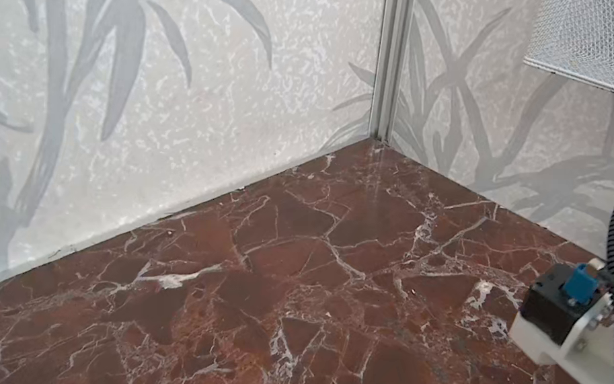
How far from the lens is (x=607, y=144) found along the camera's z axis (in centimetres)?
58.5

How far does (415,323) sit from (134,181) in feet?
1.205

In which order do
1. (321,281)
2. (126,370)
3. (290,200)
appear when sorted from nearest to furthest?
(126,370) → (321,281) → (290,200)

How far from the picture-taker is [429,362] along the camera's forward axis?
403mm

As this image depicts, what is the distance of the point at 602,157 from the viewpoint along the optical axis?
0.594m

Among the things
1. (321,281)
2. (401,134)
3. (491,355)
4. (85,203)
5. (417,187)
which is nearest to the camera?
(491,355)

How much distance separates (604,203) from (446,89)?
0.292 m

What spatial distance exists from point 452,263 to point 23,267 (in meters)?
0.469

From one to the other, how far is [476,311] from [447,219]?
0.166m

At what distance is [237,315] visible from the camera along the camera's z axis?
1.452 ft

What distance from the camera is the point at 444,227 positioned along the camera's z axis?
588 millimetres

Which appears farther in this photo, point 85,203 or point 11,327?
point 85,203

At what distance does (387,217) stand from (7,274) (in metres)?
0.430

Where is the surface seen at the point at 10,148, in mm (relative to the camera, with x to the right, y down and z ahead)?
(-284, -36, 476)

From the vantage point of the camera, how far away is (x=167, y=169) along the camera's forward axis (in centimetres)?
59.8

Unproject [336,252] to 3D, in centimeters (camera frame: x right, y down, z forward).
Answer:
(3.7, 6.9, 53.3)

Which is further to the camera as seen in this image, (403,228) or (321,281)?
(403,228)

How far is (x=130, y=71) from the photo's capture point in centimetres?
53.0

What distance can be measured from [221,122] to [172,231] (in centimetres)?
16.0

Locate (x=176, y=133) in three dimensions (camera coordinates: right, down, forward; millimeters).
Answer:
(-158, -64, 592)

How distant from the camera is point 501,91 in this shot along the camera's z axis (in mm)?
680

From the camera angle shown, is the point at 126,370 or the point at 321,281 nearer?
the point at 126,370

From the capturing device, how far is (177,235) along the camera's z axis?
541 millimetres
